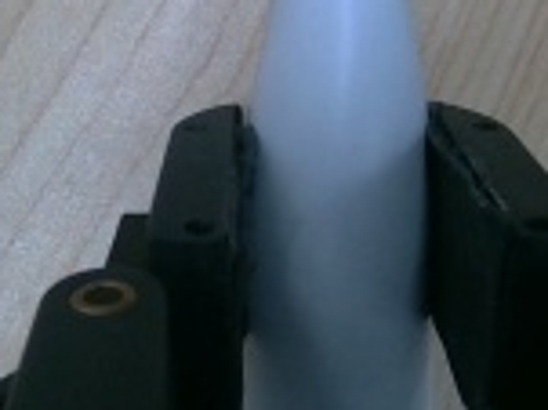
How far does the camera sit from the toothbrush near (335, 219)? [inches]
Approximately 3.5 inches.

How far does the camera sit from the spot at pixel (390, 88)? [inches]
Approximately 3.5 inches.

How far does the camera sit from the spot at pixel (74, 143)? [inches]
Approximately 4.4 inches.

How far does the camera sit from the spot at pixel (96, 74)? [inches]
Approximately 4.4 inches.

